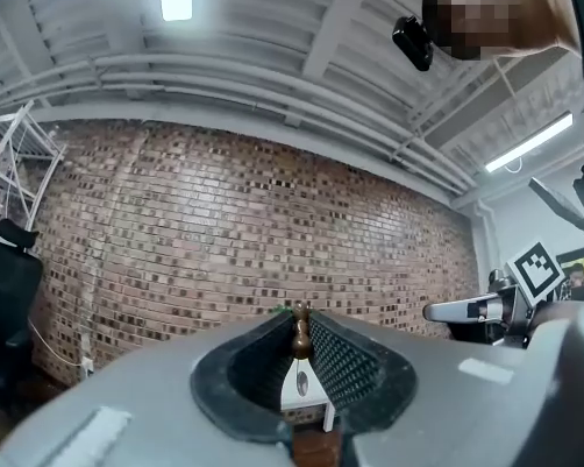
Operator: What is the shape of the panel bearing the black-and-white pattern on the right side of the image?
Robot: The panel is square.
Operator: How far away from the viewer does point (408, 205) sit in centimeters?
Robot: approx. 185 cm
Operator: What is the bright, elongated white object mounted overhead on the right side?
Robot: A ceiling light
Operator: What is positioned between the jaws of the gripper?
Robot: A brown, turned wooden handle
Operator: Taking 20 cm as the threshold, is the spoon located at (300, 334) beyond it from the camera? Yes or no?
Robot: no
